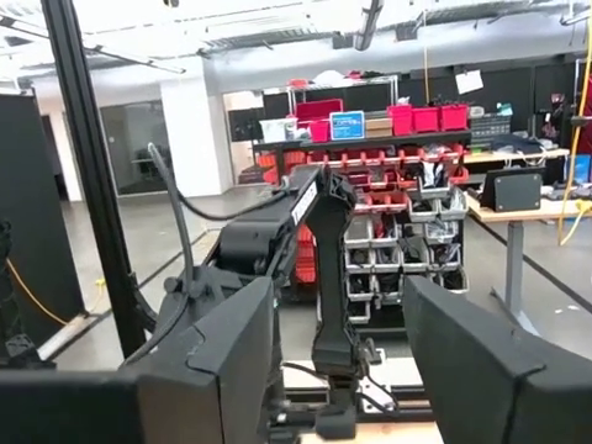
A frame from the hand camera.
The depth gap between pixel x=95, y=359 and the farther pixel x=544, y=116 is 2.1 m.
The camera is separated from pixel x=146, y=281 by 3.8 m.
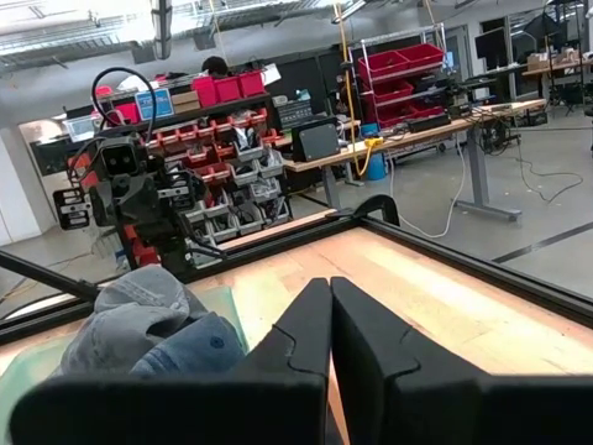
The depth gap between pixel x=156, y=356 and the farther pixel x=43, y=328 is 0.4 m.
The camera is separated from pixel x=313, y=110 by 5.5 m.
